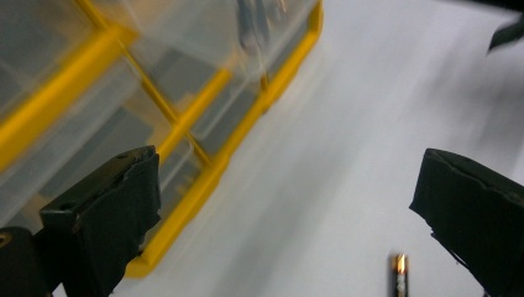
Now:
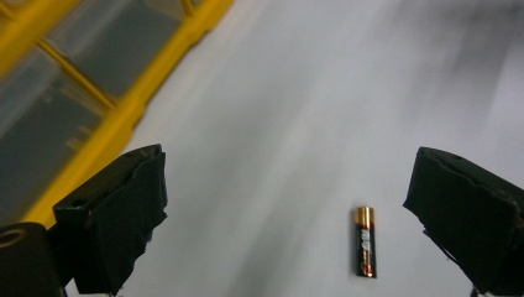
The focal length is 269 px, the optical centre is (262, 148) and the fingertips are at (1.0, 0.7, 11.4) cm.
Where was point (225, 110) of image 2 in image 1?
[289, 167]
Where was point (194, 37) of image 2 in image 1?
[266, 106]
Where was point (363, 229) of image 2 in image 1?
[399, 274]
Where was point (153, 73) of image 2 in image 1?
[238, 136]
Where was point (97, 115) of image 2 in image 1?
[197, 168]
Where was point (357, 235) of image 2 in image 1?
[393, 278]
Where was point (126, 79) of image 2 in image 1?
[220, 141]
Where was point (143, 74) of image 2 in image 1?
[231, 137]
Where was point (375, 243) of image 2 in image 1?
[408, 286]
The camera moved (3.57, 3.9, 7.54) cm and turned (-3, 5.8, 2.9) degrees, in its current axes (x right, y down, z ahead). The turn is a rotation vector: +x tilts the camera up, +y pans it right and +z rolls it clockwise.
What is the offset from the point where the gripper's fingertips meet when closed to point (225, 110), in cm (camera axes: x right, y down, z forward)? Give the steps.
Match in image 1: (289, 167)
Lens distortion: small
With the camera's turn undone = (289, 167) rotated by (3, -5.8, -2.9) degrees = (262, 152)
Disparity in y = 152 - 110 = 42 px
Pixels from centre = 152 - 148 = 4 px
Depth = (focal length * move down - pixels from centre * move ahead) / disparity = (269 * 3.9 - 4 * 7.54) / 42 = (1049.1 - 30.16) / 42 = 1018.94 / 42 = 24.3 cm
Right of the camera = (x - centre x) * depth / focal length = (225 - 262) * 24.3 / 269 = -3.3 cm
Down from the camera = (y - centre y) * depth / focal length = (110 - 148) * 24.3 / 269 = -3.4 cm
From the fingertips = (right, down, depth) - fingertips = (-3.3, -3.4, 24.3) - (1.0, 0.7, 11.4) = (-4.3, -4.1, 12.9) cm
Is that point where the fingertips would close? no
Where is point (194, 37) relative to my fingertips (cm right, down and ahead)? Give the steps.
Match in image 1: (266, 106)
Lens distortion: small
With the camera's turn undone = (266, 106) rotated by (3, -5.8, -2.9) degrees = (236, 92)
Disparity in y = 92 - 37 = 55 px
Pixels from centre = 92 - 148 = -56 px
Depth = (focal length * move down - pixels from centre * move ahead) / disparity = (269 * 3.9 - (-56) * 7.54) / 55 = (1049.1 - (-422.24)) / 55 = 1471.34 / 55 = 26.8 cm
Right of the camera = (x - centre x) * depth / focal length = (194 - 262) * 26.8 / 269 = -6.8 cm
Down from the camera = (y - centre y) * depth / focal length = (37 - 148) * 26.8 / 269 = -11.1 cm
From the fingertips = (right, down, depth) - fingertips = (-6.8, -11.1, 26.8) - (1.0, 0.7, 11.4) = (-7.8, -11.8, 15.4) cm
Is that point where the fingertips would close? no
